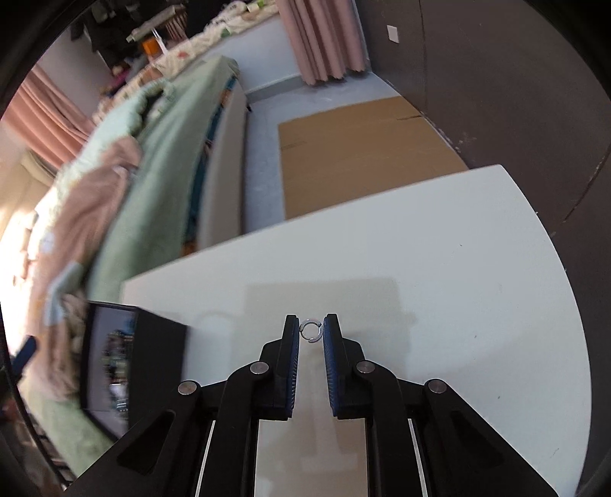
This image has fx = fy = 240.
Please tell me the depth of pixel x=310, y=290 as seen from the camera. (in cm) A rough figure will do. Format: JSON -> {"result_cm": 17}
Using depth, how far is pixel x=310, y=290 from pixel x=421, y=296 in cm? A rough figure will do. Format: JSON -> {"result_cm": 8}
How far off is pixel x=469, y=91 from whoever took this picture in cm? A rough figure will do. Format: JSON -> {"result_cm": 45}
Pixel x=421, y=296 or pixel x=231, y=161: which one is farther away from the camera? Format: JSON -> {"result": "pixel x=231, y=161"}
